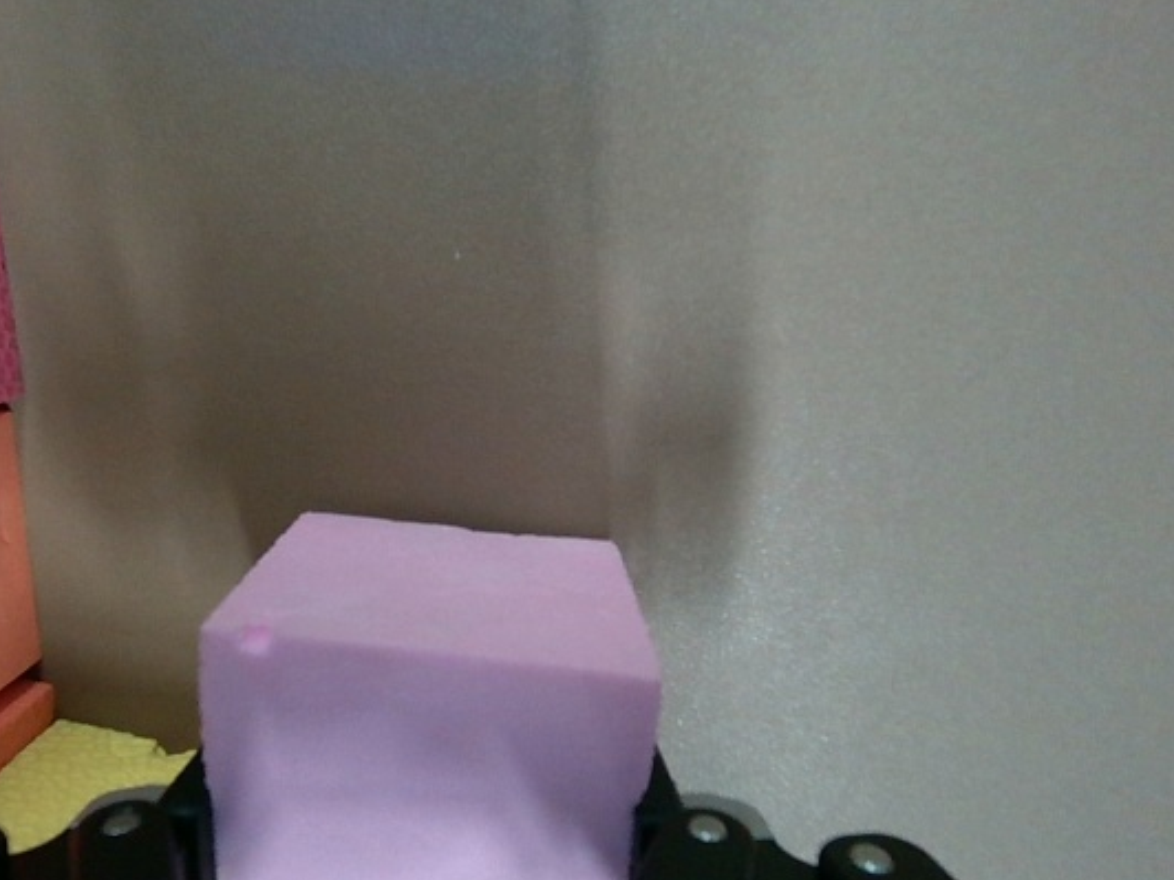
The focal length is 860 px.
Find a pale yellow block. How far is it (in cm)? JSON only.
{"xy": [71, 766], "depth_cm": 18.7}
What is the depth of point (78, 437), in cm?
18.1
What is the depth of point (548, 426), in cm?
16.8
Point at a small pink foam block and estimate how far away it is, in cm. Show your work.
Position in the image: (433, 695)
Endpoints: (204, 739), (654, 739)
Span in pixels = 654 - 204 = 450 px
Real span: about 6.0 cm
Distance = focal length * real span / span in pixels = 860 * 6.0 / 450 = 11.5 cm
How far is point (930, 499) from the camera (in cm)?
16.3
